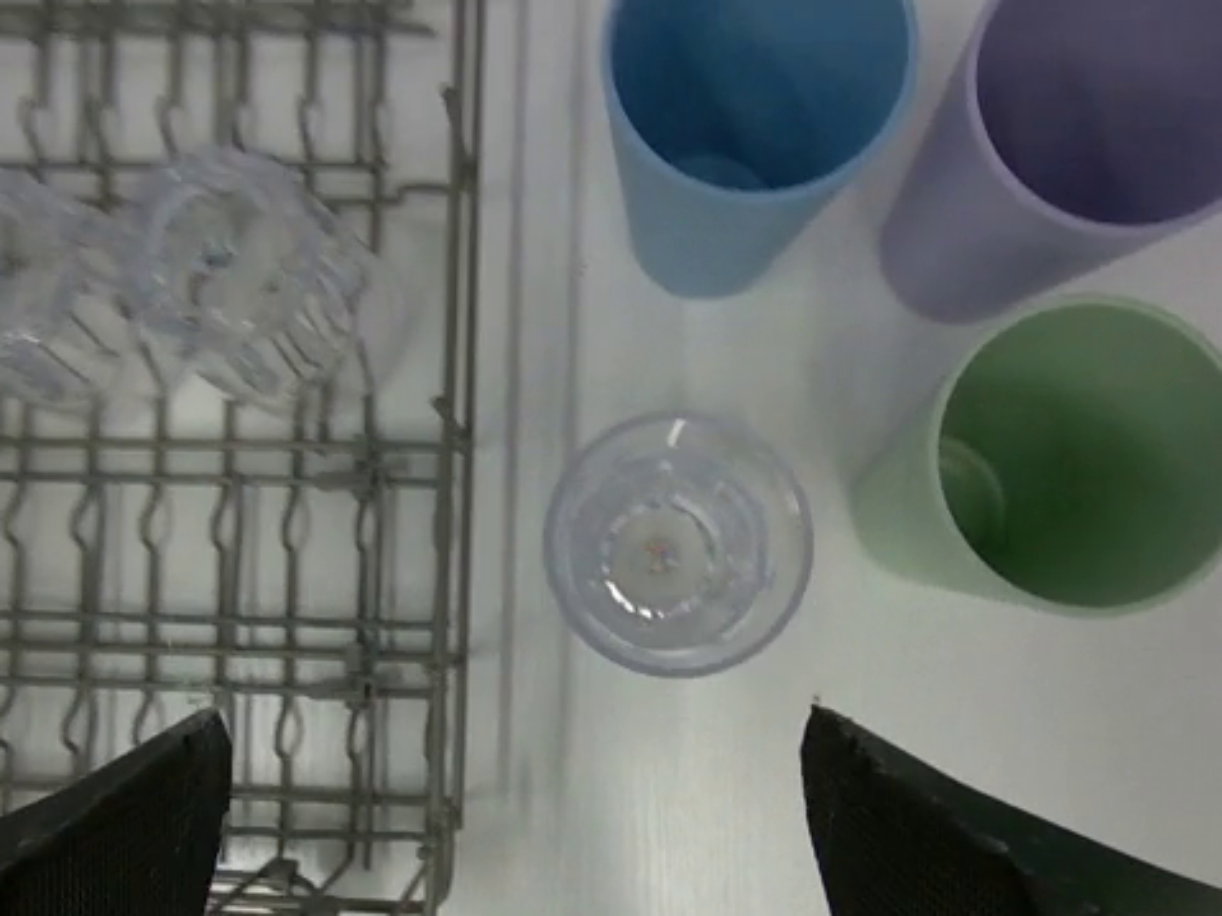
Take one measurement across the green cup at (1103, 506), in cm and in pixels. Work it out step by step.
Real span ≈ 9.5 cm
Edges: (958, 373), (1187, 583)
Span in pixels = √((1187 - 958)² + (583 - 373)²) = 311 px
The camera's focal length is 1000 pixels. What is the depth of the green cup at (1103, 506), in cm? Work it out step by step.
Depth = focal length · real span / span in pixels = 1000 · 9.5 / 311 = 30.5 cm
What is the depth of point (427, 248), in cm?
40.6
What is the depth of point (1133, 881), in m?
0.084
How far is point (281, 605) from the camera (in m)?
0.404
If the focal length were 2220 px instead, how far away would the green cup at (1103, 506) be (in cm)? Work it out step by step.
Depth = focal length · real span / span in pixels = 2220 · 9.5 / 311 = 67.8 cm
